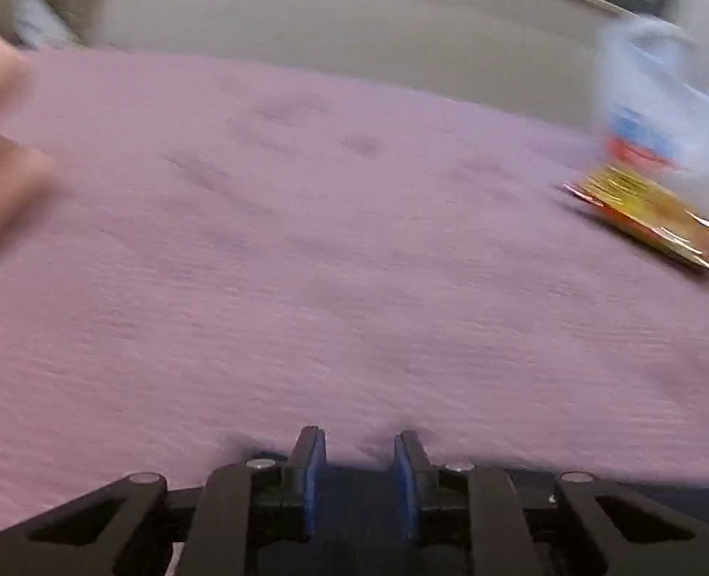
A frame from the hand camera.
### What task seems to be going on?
The gripper seems to be moving over a cloth-covered surface, perhaps to pick up or move items, though the exact task isn't clear.

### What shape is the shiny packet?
The shiny packet looks flat and roughly rectangular.

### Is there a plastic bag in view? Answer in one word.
Yes

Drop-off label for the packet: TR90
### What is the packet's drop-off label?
TR90

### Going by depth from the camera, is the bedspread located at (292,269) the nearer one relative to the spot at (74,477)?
no

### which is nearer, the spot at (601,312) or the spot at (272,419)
the spot at (272,419)

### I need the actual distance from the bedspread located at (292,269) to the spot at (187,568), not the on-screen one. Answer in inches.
15.3 inches

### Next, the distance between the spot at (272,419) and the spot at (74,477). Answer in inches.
4.8 inches

